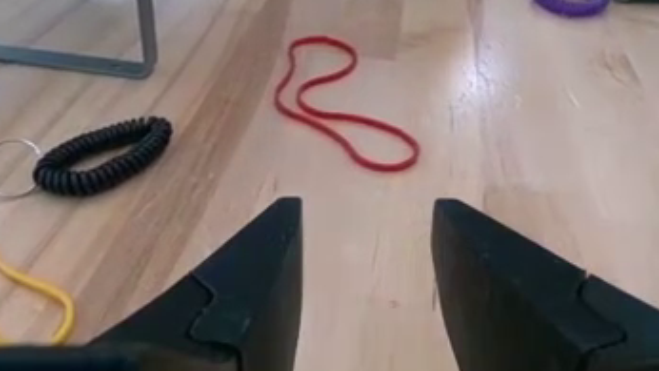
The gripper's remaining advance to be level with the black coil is 16 centimeters.
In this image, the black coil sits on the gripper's left.
